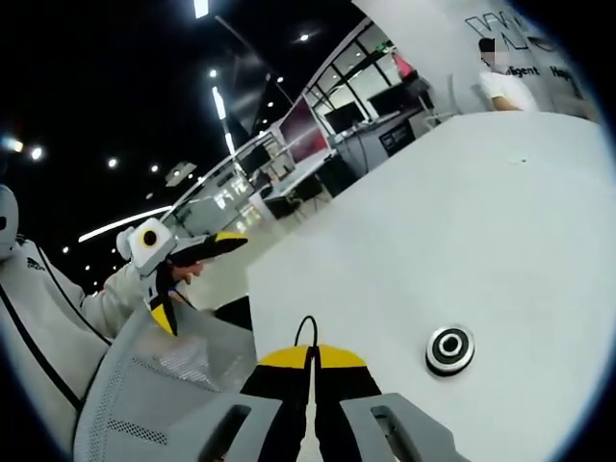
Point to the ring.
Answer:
(305, 333)

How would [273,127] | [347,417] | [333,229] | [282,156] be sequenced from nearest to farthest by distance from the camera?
1. [347,417]
2. [333,229]
3. [282,156]
4. [273,127]

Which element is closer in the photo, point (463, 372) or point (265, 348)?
point (463, 372)

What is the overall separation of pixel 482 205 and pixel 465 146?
0.311 m

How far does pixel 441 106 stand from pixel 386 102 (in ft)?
3.917

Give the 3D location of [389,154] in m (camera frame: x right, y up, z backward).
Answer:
(0.817, 0.931, -1.850)

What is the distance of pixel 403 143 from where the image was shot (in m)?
1.823

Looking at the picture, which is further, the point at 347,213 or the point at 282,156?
the point at 282,156

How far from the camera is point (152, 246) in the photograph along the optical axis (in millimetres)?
227

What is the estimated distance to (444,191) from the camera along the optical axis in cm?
30.8

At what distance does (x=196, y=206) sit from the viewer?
14.486 feet

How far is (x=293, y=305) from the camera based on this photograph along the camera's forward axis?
1.022 ft

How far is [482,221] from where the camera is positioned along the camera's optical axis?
20.1 cm

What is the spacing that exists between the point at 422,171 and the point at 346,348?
0.431 meters

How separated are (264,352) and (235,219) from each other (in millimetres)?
4945

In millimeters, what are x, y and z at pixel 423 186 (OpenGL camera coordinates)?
(236, 121, -365)

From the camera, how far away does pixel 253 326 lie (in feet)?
1.060

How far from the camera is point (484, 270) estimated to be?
156mm

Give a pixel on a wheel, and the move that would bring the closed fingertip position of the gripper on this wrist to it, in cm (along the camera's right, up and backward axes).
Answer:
(450, 349), offset (10.3, -1.9, 1.3)
